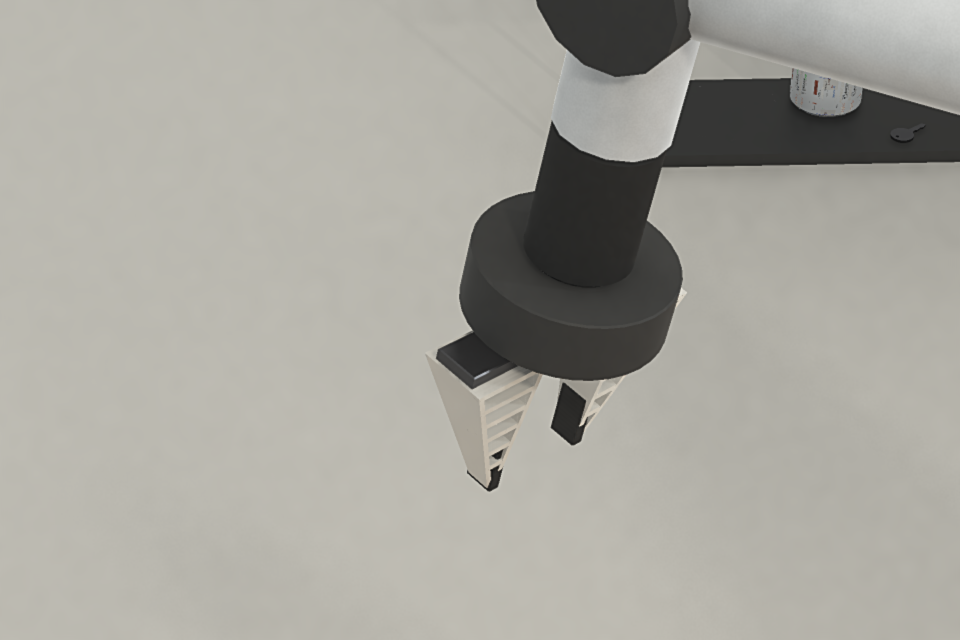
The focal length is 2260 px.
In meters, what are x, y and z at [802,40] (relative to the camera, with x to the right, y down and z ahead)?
(0.103, -0.089, 0.724)

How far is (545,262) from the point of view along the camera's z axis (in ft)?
2.77

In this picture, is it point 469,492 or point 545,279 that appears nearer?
point 545,279

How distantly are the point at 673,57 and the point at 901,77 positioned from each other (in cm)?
10.1

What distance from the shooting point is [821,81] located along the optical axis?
8.826ft

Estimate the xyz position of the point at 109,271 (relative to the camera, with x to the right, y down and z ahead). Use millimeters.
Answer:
(-411, -54, 2508)

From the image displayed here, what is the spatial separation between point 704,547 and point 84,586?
585 mm

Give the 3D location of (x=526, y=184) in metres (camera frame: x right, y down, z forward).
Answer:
(0.054, -0.158, 2.642)

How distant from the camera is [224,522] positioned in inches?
85.92

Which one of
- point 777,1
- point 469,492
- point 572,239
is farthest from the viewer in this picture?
point 469,492

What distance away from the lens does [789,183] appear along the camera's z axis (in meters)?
2.64

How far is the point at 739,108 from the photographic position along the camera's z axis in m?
2.74

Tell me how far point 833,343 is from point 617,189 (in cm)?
161.9

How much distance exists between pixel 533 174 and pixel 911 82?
1.96 meters

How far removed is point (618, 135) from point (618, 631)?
1314 mm

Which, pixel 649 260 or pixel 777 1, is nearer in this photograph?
pixel 777 1

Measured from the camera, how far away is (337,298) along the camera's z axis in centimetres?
246.7

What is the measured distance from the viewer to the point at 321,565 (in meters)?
2.13

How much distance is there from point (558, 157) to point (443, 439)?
1.47 m

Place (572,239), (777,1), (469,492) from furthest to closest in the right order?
1. (469,492)
2. (572,239)
3. (777,1)

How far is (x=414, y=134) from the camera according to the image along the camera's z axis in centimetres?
272.8

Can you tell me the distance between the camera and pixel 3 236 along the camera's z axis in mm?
2562

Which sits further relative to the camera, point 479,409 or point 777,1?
point 479,409
